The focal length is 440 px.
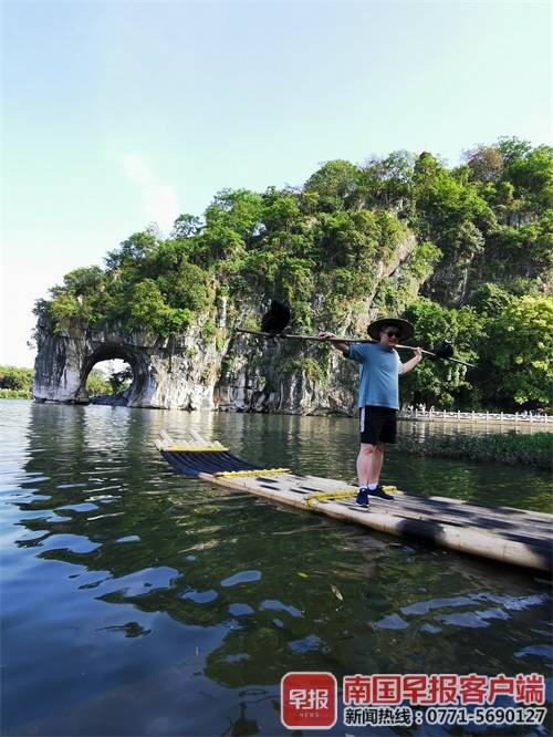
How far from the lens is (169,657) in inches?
97.6

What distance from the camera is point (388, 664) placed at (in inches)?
97.0

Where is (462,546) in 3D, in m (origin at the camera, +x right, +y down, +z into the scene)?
(1.78, 1.70, 4.20)

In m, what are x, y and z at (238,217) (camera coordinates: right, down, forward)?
(-4.87, -19.26, 56.03)

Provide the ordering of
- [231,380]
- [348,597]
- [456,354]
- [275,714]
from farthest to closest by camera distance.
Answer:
[231,380], [456,354], [348,597], [275,714]

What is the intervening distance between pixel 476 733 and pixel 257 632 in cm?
129

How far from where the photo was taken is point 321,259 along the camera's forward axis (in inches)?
2041

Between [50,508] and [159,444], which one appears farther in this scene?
[159,444]

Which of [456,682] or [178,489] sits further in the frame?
[178,489]

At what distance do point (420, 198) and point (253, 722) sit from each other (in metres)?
61.7

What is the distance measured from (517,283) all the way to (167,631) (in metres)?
57.4

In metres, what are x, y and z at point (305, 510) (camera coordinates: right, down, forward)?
(0.39, 1.89, 5.85)

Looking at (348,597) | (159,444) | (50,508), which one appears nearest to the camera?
(348,597)

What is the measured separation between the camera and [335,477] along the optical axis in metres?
8.91

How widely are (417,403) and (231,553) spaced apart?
4517 cm

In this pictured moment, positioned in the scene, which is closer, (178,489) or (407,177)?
(178,489)

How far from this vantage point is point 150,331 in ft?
154

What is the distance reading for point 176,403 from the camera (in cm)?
4869

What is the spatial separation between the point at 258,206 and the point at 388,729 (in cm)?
6160

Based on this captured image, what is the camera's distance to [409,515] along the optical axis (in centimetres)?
513

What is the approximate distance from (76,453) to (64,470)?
2.49 metres

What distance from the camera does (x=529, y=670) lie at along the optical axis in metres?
2.46

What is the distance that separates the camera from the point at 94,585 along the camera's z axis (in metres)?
3.44
